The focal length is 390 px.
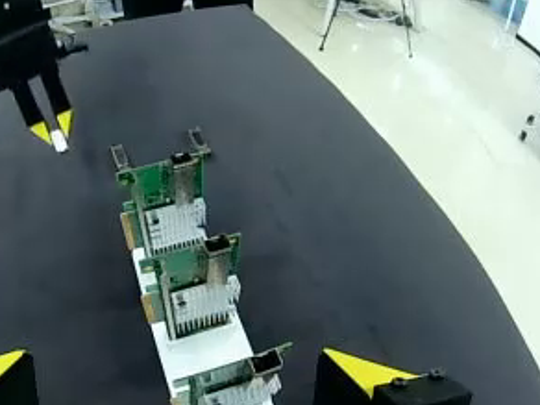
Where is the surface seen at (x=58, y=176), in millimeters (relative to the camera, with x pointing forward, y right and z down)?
(439, -263, -35)

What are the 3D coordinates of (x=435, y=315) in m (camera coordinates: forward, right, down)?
(0.374, 0.178, 0.113)

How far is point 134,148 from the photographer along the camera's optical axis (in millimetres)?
481

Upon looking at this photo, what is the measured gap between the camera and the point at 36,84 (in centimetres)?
56.0

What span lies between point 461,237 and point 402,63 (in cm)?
221.9

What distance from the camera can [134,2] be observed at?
2.922 ft

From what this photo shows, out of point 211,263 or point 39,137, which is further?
point 39,137

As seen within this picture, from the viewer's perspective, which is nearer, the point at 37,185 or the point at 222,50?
the point at 37,185

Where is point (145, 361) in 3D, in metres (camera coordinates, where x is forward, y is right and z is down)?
(0.313, -0.106, 0.141)

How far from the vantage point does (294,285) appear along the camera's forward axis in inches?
15.03

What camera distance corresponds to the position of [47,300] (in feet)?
1.095

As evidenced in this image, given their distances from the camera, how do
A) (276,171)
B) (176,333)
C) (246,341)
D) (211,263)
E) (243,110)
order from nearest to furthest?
(211,263) < (176,333) < (246,341) < (276,171) < (243,110)

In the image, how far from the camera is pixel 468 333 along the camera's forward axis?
14.30 inches

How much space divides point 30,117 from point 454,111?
221.6 cm

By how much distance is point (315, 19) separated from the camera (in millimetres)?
2624

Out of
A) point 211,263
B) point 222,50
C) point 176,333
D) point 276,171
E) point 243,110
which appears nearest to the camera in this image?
point 211,263

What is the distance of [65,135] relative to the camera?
397 mm

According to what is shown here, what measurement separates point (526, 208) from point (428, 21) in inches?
82.33

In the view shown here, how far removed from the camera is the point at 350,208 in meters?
0.454

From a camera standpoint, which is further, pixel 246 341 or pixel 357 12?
pixel 357 12

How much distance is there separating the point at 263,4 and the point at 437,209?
8.965ft

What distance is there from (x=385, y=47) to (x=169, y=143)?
2420 millimetres

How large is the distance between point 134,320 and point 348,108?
429 millimetres
